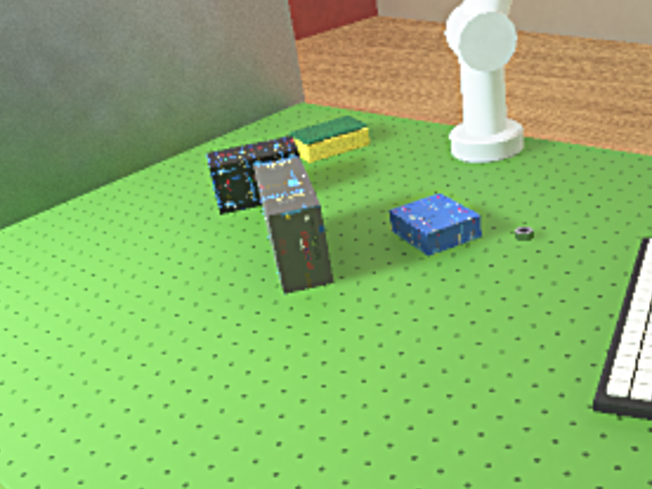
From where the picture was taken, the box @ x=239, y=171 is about 1152 mm away.
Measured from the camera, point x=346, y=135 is 1316 mm away.
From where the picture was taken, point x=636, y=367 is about 693 mm away.
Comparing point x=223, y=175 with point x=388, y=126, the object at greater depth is point x=388, y=126.
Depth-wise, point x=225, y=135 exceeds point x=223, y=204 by 337 mm.
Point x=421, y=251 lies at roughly 975 mm from the camera.
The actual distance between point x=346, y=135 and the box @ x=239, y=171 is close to 235 mm.
